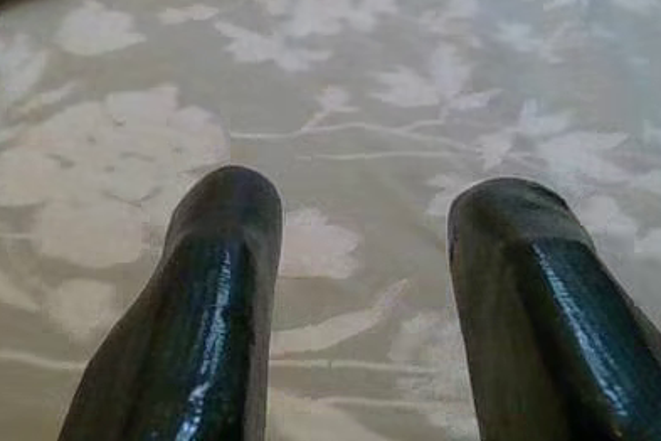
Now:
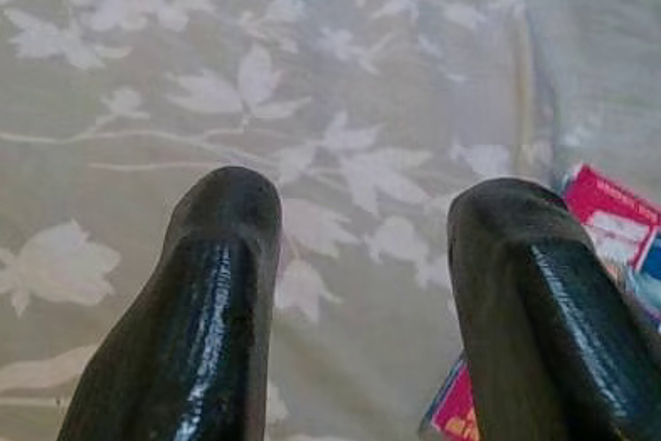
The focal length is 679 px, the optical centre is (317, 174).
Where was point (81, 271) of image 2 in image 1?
[326, 250]
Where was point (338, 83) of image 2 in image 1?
[523, 72]
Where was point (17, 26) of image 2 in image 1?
[228, 36]
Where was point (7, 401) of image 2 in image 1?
[285, 361]
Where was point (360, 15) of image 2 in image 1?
[533, 8]
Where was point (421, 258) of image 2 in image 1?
[631, 233]
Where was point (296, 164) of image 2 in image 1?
[497, 149]
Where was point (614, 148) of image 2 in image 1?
out of view
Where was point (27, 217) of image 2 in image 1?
hidden
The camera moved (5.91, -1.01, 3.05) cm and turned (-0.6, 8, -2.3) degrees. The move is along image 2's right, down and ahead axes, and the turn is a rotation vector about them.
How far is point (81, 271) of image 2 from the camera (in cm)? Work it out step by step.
Match in image 1: (326, 250)
Lens distortion: small
Without the rotation = (326, 250) rotated by (0.6, -8, 2.3) degrees = (228, 242)
Parallax in x = 228 - 81 = 147 px
Pixels from centre = 228 - 317 = -89 px
Depth = (focal length × move right - pixels from centre × move ahead) / parallax = (679 × 5.91 - (-89) × 3.05) / 147 = (4012.89 - (-271.45)) / 147 = 4284.34 / 147 = 29.1 cm
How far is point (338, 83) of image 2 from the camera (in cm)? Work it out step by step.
Match in image 1: (523, 72)
Lens distortion: small
Without the rotation = (523, 72) rotated by (0.6, -8, 2.3) degrees = (427, 74)
Parallax in x = 427 - 338 = 89 px
Pixels from centre = 427 - 317 = 110 px
Depth = (focal length × move right - pixels from centre × move ahead) / parallax = (679 × 5.91 - 110 × 3.05) / 89 = (4012.89 - 335.5) / 89 = 3677.39 / 89 = 41.3 cm
